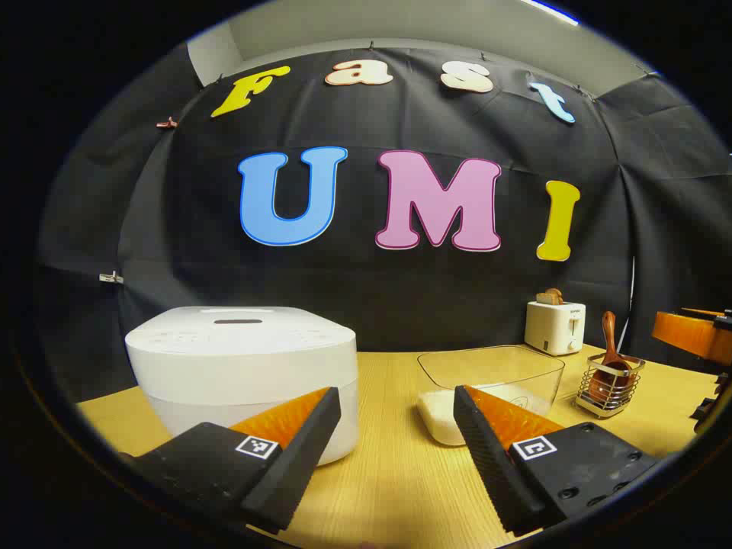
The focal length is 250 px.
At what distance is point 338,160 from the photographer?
60.5cm

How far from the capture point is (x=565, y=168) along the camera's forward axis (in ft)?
1.72

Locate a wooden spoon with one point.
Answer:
(611, 358)

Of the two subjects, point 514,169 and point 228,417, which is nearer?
point 228,417

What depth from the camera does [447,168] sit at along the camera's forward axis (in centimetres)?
58.3

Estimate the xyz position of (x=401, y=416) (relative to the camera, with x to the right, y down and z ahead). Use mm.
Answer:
(49, 258, 327)

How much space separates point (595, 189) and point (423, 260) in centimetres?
68.5

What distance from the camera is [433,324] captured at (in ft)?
2.19

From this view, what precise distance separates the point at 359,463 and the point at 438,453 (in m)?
0.10

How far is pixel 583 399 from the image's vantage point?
250 mm

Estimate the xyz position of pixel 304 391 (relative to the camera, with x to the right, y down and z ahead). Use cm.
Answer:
(-5.3, 10.7, 17.5)

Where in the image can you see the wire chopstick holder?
[608,389]

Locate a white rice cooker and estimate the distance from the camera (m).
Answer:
[242,366], 0.150 m

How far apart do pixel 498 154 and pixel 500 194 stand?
15.7cm

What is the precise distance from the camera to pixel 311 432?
84 mm

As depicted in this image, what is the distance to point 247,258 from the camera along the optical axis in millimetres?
643

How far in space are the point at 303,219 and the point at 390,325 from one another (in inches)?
15.97

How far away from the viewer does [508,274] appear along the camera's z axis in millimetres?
618

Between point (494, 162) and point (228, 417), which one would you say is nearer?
point (228, 417)

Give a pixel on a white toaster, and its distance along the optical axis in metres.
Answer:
[556,326], 0.527 metres
